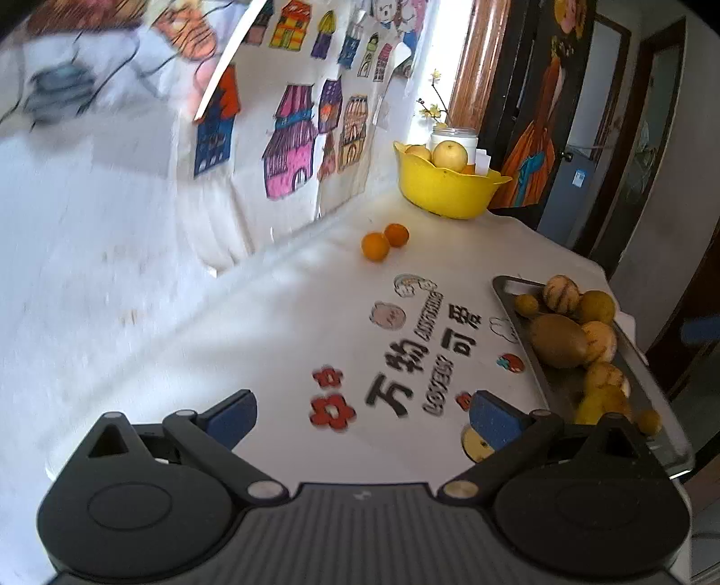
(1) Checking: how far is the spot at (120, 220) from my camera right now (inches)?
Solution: 6.0 in
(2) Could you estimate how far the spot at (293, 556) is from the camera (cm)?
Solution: 4.0 cm
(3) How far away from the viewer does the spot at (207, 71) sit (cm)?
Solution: 15.4 cm
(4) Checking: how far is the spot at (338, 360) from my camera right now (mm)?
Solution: 252 mm
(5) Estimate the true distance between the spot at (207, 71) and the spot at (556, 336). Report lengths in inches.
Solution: 13.9 in
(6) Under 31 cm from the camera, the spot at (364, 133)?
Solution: no
